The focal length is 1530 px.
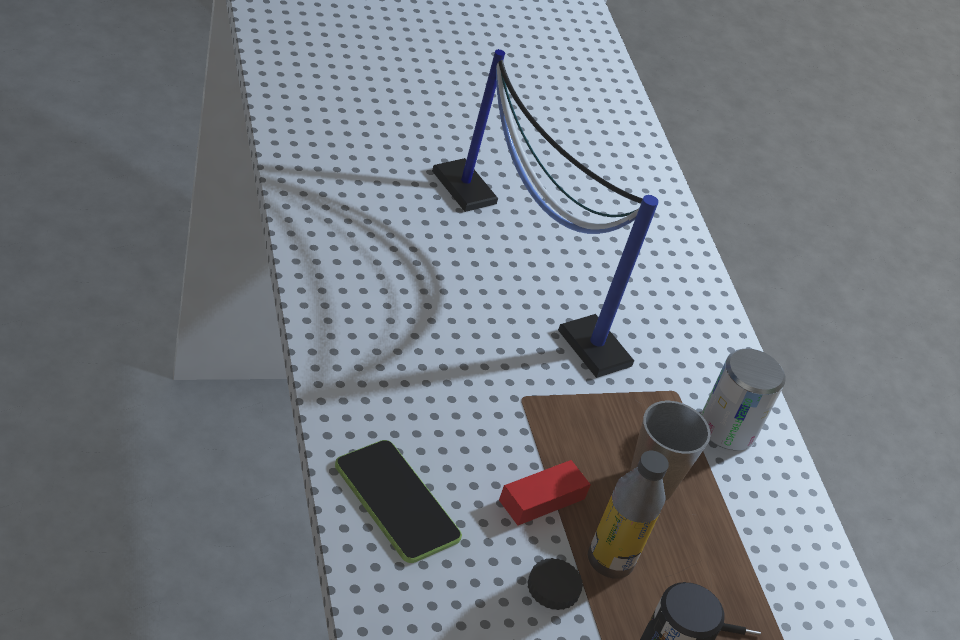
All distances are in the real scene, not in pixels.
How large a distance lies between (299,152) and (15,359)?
3.702 feet

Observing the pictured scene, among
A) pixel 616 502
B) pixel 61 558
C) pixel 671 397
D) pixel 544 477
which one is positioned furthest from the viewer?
pixel 61 558

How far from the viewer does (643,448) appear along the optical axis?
172.5 cm

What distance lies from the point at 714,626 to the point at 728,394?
1.223 feet

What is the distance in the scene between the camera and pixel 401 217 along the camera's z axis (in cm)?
204.0

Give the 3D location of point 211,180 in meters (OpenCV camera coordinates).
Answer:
(-0.468, -0.243, 2.667)

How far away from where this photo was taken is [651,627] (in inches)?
60.67

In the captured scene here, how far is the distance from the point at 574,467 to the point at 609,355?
0.21 metres

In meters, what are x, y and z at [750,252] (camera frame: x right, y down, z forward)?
(0.651, -0.163, 3.684)

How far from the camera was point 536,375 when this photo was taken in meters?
1.88

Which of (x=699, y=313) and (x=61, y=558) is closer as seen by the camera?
(x=699, y=313)

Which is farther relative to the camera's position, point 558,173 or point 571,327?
point 558,173

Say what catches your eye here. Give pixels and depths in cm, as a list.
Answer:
- can (743,398): 179.7 cm
- block (544,492): 171.2 cm

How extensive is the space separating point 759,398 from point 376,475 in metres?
0.46

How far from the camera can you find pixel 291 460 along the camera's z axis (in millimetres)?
2928

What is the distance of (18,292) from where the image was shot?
10.127 ft

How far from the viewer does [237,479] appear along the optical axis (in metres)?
2.87

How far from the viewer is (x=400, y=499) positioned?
168.8cm
